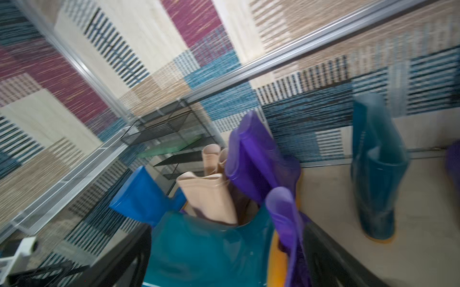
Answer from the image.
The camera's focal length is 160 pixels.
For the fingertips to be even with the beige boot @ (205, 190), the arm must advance 20.4 cm.
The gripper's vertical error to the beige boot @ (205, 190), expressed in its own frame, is 15.3 cm down.
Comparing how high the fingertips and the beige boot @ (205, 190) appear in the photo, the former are lower.
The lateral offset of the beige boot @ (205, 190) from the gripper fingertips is 5.0 cm to the left.
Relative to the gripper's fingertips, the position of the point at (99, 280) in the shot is lower.
